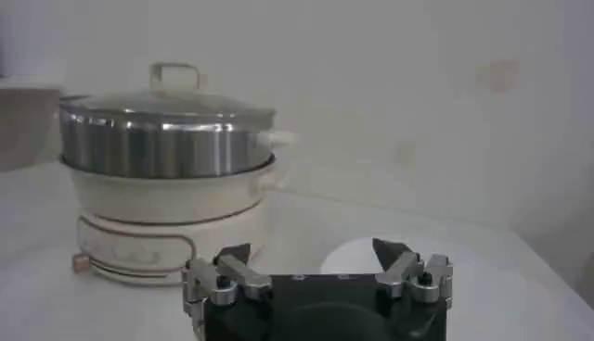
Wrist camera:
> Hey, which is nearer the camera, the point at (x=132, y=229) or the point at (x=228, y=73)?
the point at (x=132, y=229)
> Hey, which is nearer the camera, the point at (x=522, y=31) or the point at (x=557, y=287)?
the point at (x=557, y=287)
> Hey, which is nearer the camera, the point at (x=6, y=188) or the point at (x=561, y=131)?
the point at (x=561, y=131)
